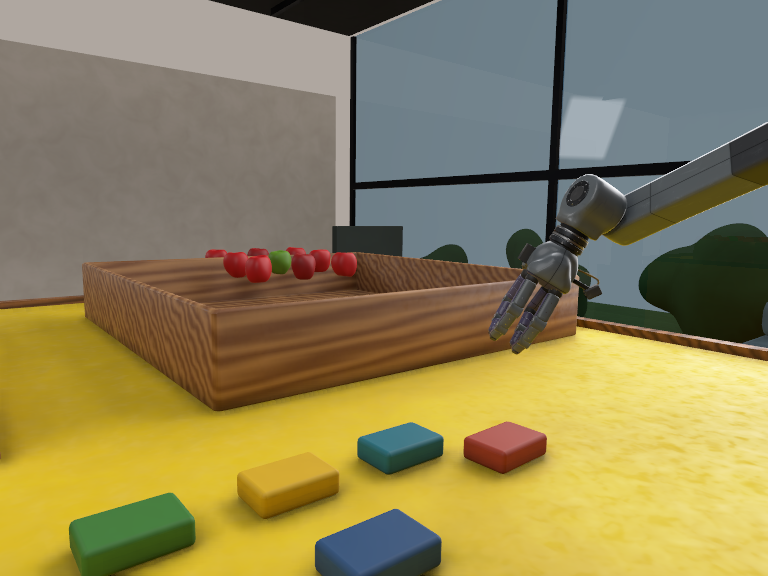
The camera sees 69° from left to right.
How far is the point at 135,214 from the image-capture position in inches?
314.59

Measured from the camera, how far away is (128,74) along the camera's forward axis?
7734 mm

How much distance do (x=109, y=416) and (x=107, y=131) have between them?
25.110 ft

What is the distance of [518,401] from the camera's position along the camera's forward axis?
1.278m

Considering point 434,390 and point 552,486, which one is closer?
point 552,486

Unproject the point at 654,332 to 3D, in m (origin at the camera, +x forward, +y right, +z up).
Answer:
(1.936, 0.942, -0.155)

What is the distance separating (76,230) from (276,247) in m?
3.021

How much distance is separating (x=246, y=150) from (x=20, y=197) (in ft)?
10.561

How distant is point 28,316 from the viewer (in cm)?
222.8

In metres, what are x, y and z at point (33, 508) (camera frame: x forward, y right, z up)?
(0.791, -0.499, -0.314)

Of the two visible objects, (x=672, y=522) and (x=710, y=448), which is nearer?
(x=672, y=522)

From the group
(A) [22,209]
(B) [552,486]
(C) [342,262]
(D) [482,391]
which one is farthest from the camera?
(A) [22,209]

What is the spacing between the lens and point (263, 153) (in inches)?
358.68

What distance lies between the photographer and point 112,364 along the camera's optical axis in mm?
1543

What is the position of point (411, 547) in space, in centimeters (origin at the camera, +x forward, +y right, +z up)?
(64.3, 3.2, -30.0)

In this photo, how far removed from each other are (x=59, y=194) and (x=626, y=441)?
806.4cm

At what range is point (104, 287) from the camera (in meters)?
1.909

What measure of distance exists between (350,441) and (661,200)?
0.674m

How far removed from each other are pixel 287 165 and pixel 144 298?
820.5cm

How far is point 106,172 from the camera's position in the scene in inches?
303.03

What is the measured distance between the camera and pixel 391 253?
3.753 metres

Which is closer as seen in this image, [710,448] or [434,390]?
[710,448]

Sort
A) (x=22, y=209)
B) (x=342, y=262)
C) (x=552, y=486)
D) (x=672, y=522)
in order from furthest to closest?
(x=22, y=209), (x=342, y=262), (x=552, y=486), (x=672, y=522)
